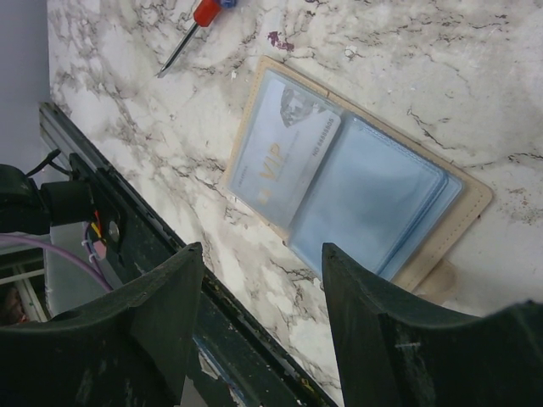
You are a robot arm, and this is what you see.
Next, the distance between the pale card at (283, 158) and the tan card holder at (356, 186). In cm, please. Reply in plain English. Answer: Roughly 5.5 cm in a straight line.
Depth reading at point (263, 257), in cm? Reply in plain English. Answer: The camera is 26.1 cm from point (263, 257).
Which is further off, point (279, 310) or the pale card at (283, 158)? Reply in plain English. Answer: Point (279, 310) is further.
Is the tan card holder at (356, 186) more remote from the camera than point (471, 248)? Answer: Yes
I want to know how far point (334, 108) is from the camera. In cm, please. Reply in plain English. Answer: Looks like 19.0 cm.
What's the depth of point (324, 36) in this frame, in cm? Reply in plain English. Answer: The camera is 19.3 cm from point (324, 36).
Point (327, 279) is it farther from camera than point (322, 236)? Answer: No
